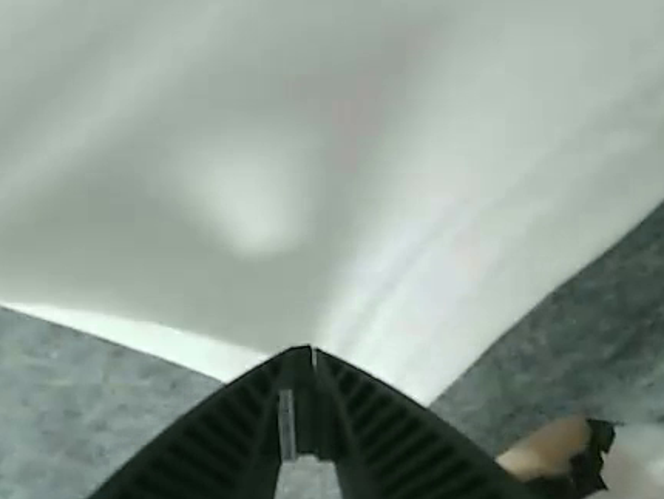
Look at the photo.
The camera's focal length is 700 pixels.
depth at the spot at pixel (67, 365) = 12.6 centimeters.
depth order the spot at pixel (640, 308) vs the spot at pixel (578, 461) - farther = The spot at pixel (578, 461).
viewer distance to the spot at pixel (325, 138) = 10.8 centimeters.
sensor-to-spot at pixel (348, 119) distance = 10.7 centimeters.
